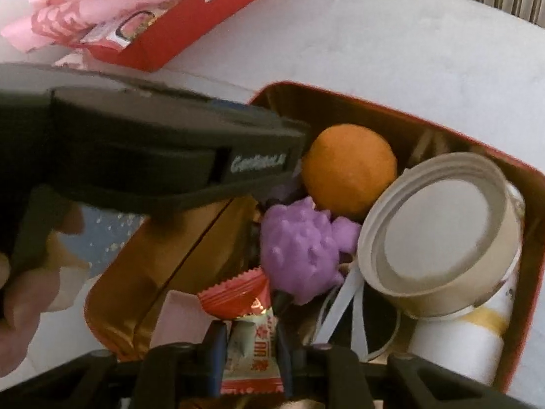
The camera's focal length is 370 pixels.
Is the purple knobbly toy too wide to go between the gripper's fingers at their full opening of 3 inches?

no

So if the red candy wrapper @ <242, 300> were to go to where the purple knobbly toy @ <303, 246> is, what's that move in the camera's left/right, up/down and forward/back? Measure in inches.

right by 1.1 inches, up by 0.8 inches and forward by 1.3 inches

